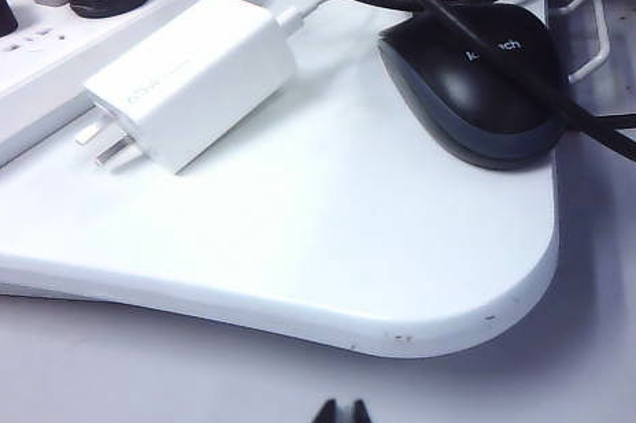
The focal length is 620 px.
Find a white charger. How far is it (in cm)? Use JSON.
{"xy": [195, 77], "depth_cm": 23.4}
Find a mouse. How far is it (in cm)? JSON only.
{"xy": [483, 84], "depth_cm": 22.3}
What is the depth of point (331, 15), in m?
0.350
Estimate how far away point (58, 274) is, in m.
0.214
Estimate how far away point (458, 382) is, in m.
0.229
